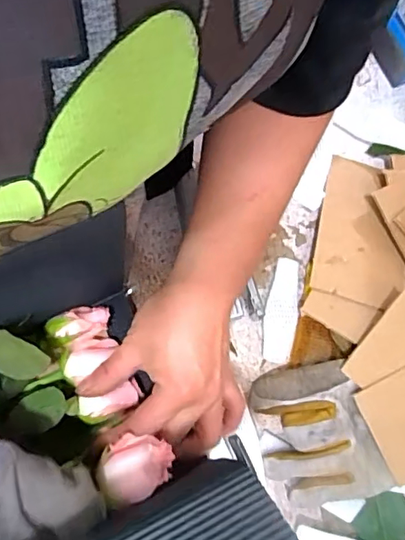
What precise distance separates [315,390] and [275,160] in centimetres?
17.9

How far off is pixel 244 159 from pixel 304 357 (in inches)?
7.59

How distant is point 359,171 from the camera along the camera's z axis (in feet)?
1.60

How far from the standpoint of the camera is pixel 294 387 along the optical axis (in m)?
0.39

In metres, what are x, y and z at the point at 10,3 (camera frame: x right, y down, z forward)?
(-0.046, -0.062, 0.125)

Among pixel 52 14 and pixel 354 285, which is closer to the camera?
pixel 52 14

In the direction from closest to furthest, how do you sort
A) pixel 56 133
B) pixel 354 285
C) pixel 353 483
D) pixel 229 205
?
pixel 56 133 < pixel 229 205 < pixel 353 483 < pixel 354 285

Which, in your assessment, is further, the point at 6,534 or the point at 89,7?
the point at 6,534

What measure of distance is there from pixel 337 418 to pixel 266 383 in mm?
58

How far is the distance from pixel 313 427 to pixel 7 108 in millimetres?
318

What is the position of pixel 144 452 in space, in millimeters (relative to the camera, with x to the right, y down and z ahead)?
(-35, 108, 295)

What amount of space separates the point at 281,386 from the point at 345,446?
0.06 m

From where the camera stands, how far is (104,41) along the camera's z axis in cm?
13.6

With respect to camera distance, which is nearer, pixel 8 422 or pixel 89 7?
pixel 89 7

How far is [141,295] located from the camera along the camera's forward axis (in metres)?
0.44

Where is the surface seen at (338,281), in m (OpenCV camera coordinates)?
(0.108, 0.011, 0.424)

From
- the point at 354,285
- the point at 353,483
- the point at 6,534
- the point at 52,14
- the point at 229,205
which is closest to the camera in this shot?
the point at 52,14

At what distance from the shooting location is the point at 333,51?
277 millimetres

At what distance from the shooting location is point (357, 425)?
39.4 centimetres

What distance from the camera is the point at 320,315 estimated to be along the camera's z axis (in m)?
0.41

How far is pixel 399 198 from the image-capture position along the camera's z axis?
45.0 cm

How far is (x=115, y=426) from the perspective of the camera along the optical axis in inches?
13.36

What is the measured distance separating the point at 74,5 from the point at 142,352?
0.24m
